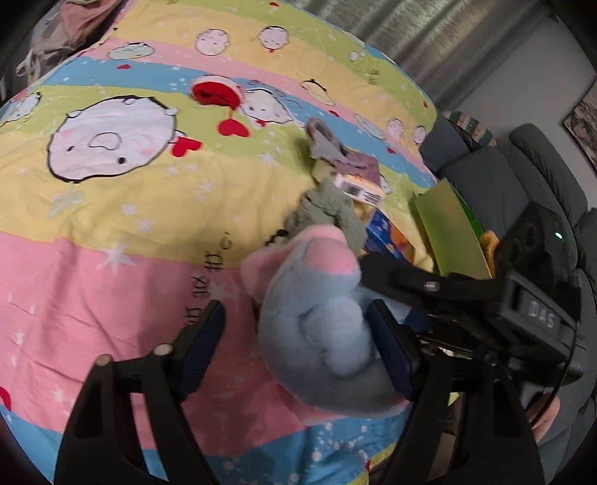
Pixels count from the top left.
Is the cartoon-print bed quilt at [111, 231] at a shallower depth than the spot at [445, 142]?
yes
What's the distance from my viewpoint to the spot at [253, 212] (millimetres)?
186 mm
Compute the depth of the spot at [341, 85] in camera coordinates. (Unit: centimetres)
49.0 cm
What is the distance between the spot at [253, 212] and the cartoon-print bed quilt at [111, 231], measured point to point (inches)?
4.5 in
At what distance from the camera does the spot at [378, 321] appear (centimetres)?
9.4 cm
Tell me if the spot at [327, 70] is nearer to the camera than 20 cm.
no
